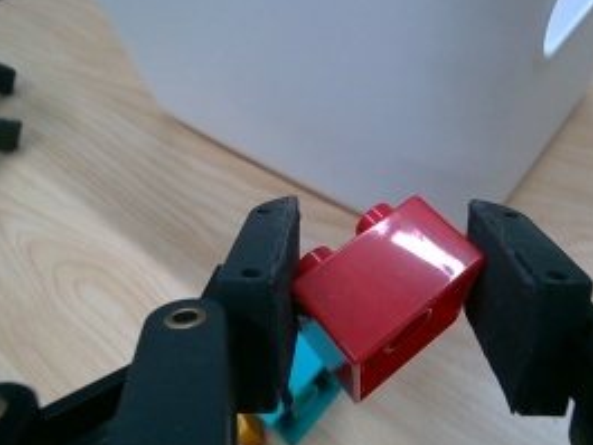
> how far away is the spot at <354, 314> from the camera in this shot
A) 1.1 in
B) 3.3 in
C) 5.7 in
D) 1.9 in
B
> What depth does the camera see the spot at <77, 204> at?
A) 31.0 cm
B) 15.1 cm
A
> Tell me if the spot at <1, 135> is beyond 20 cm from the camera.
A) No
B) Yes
B
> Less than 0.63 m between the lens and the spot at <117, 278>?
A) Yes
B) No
A
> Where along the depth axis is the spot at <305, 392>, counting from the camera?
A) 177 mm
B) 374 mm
A
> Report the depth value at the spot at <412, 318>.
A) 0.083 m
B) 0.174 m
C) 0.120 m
A
